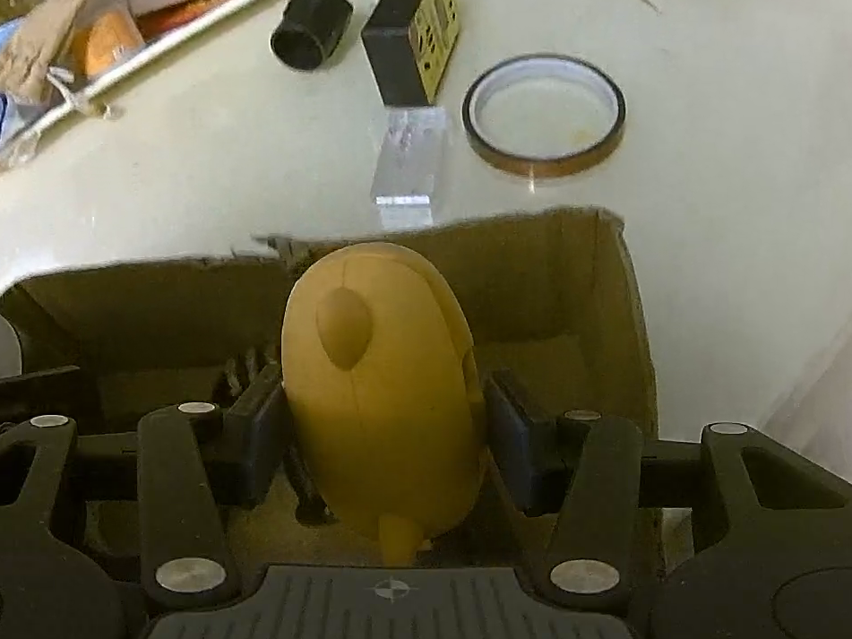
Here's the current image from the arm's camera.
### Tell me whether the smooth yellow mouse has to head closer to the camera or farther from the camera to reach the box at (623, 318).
Farther

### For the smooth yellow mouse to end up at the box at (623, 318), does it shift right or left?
Right

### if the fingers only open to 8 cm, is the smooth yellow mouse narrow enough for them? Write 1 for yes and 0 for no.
1

